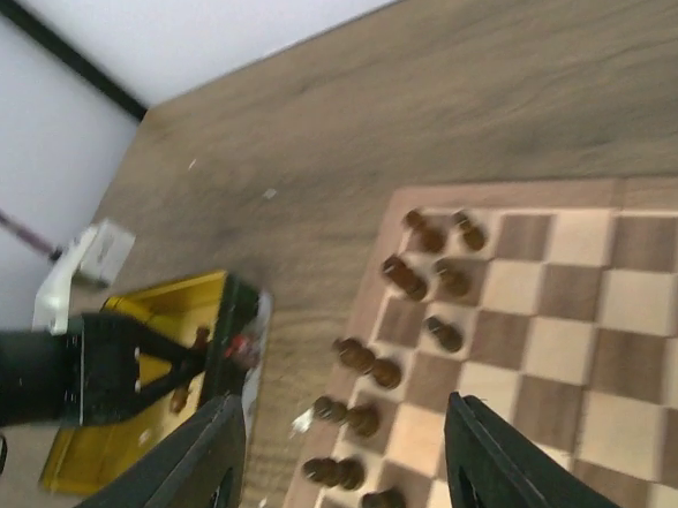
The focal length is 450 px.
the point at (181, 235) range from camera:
516 mm.
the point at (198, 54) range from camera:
683 mm.
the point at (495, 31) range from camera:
389 mm.
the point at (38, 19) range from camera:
682 mm.
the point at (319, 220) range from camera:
398 mm.
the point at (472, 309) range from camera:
254 mm.
